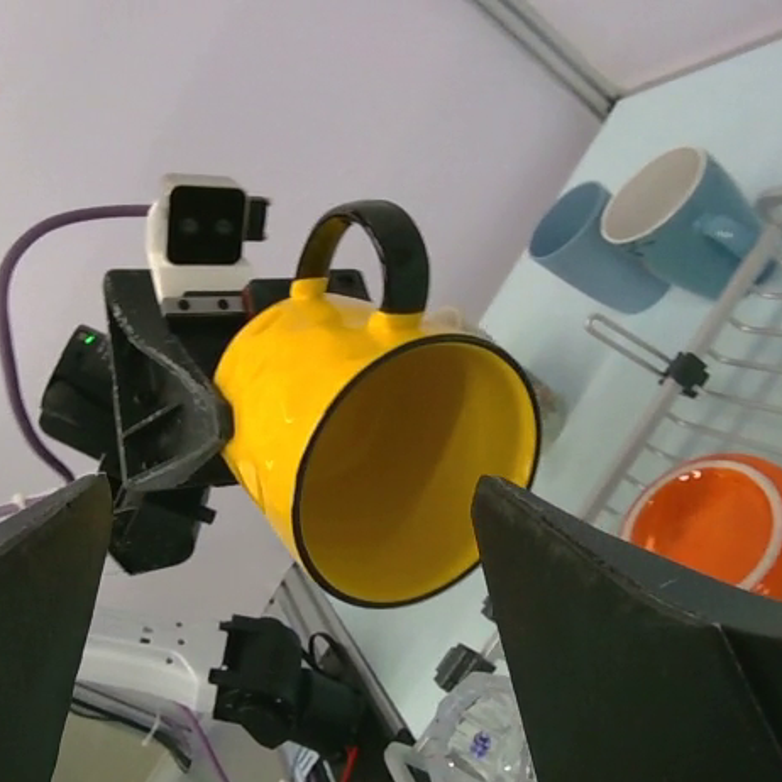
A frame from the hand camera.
1. From the fingertips, how far forward (along the gripper axis) is the cup at (x=682, y=215) (mm)? Roughly is fine. Use a full sentence.
In the gripper's forward direction, the gap from the tips to the cup at (x=682, y=215) measures 291 mm.
2. Compared with the jaws, is the rack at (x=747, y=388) on the left or the right? Use a full sentence.
Measured against the claw, the rack lies right.
3. How far forward is the rack, measured from the fingertips along where the gripper points (mm)? Roughly is fine. Use a full sentence.
The approach depth from the fingertips to the rack is about 208 mm.
4. How far is the orange mug from the end effector fingertips (mm)? Roughly is fine. Use a full sentence.
From the end effector fingertips to the orange mug it is 211 mm.
5. The cup at (x=682, y=215) sits on which side of the fingers, left or right? Use a full sentence.
With the gripper as reference, the cup at (x=682, y=215) sits to the right.
